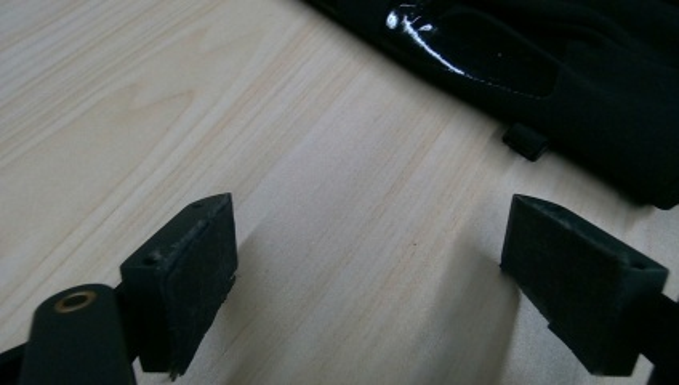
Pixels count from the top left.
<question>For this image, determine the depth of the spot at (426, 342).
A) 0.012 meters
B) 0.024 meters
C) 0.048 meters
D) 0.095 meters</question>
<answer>D) 0.095 meters</answer>
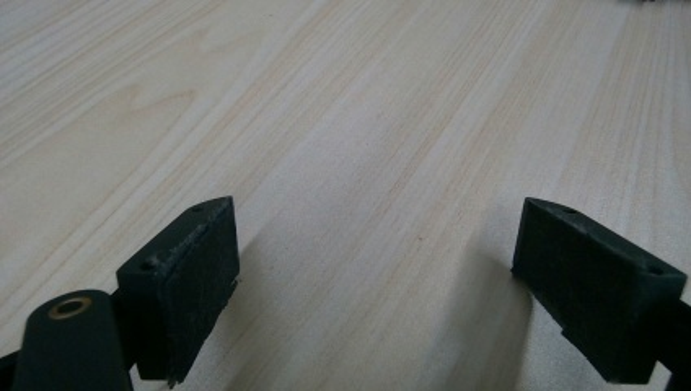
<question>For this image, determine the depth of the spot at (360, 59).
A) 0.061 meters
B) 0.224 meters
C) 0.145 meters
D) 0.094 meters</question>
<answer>C) 0.145 meters</answer>
